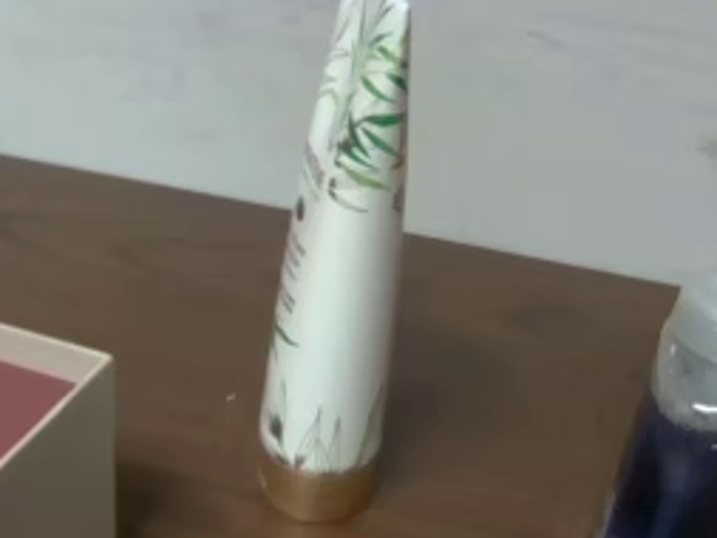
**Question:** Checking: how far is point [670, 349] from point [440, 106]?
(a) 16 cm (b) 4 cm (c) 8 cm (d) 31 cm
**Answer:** d

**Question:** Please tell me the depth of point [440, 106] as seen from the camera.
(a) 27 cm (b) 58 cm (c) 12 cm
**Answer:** b

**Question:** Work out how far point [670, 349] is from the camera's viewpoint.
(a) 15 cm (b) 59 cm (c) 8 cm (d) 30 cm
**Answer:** d

